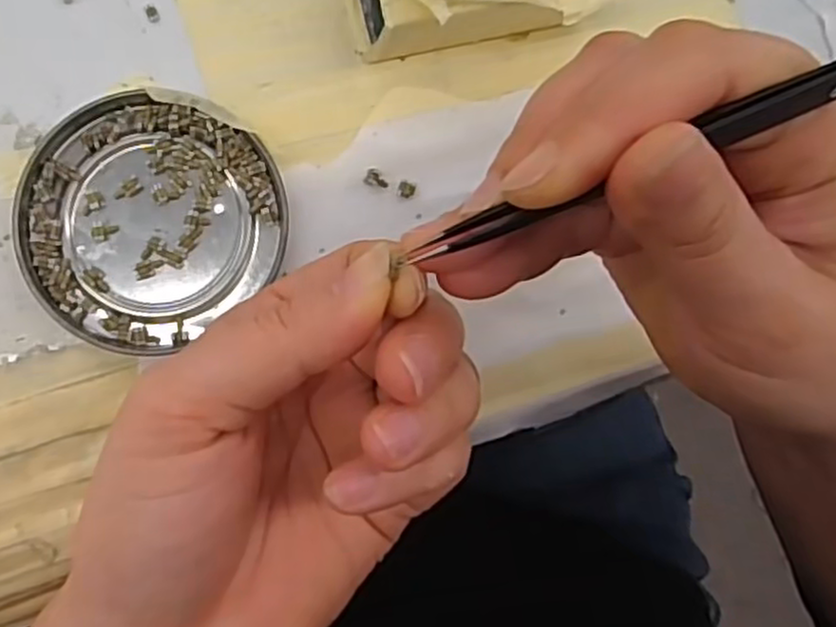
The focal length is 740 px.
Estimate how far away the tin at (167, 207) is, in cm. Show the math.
Opposite edges: (12, 223), (288, 223)
Physical size ≈ 8.6 cm
Size in pixels = 288 - 12 = 276 px
Distance from the camera = focal length · physical size / size in pixels = 740 · 8.6 / 276 = 23.1 cm
